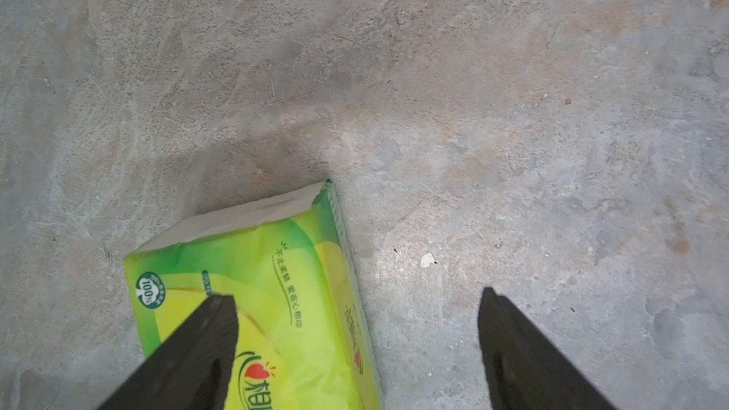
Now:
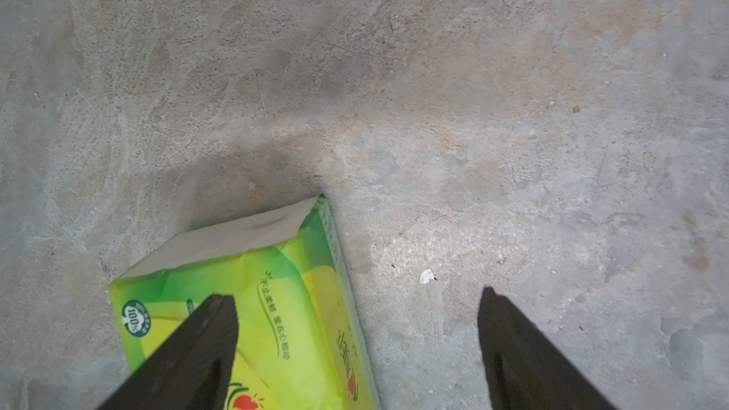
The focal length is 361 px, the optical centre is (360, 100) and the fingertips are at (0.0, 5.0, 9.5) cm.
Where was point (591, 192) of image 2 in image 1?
[581, 179]
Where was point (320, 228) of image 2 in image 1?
[329, 209]
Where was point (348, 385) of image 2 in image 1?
[355, 358]
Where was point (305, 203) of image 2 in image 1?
[312, 187]
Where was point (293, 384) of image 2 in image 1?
[305, 353]
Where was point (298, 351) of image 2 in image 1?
[310, 319]
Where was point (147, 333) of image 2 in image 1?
[161, 305]
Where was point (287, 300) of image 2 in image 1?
[301, 270]
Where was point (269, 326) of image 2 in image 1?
[283, 295]
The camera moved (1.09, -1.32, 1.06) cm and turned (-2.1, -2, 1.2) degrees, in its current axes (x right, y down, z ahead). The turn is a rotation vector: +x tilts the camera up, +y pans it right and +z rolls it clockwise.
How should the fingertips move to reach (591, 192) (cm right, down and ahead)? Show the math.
Match in image 1: (581, 179)
Lens distortion: small
Corrected for the turn = (581, 179) rotated by (2.1, 2, -1.2) degrees = (599, 162)
Parallax in y = 162 - 192 = -30 px
Pixels from centre = 162 - 100 = 62 px
Depth = (focal length * move down - pixels from centre * move ahead) / parallax = (361 * (-1.32) - 62 * 1.06) / (-30) = (-476.52 - 65.72) / (-30) = -542.24 / (-30) = 18.1 cm
Right of the camera ~ 11.6 cm
Down from the camera ~ 4.3 cm
From the fingertips = (right, down, depth) - fingertips = (11.6, 4.3, 18.1) - (0.0, 5.0, 9.5) = (11.6, -0.7, 8.6) cm
Between the fingers? no
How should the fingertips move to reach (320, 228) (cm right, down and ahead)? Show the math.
Match in image 1: (329, 209)
Lens distortion: small
Corrected for the turn = (329, 209) rotated by (2.1, 2, -1.2) degrees = (344, 195)
Parallax in y = 195 - 228 = -33 px
Pixels from centre = 195 - 100 = 95 px
Depth = (focal length * move down - pixels from centre * move ahead) / parallax = (361 * (-1.32) - 95 * 1.06) / (-33) = (-476.52 - 100.7) / (-33) = -577.22 / (-33) = 17.5 cm
Right of the camera ~ -1.9 cm
Down from the camera ~ 5.8 cm
From the fingertips = (right, down, depth) - fingertips = (-1.9, 5.8, 17.5) - (0.0, 5.0, 9.5) = (-1.9, 0.8, 8.0) cm
Between the fingers? no
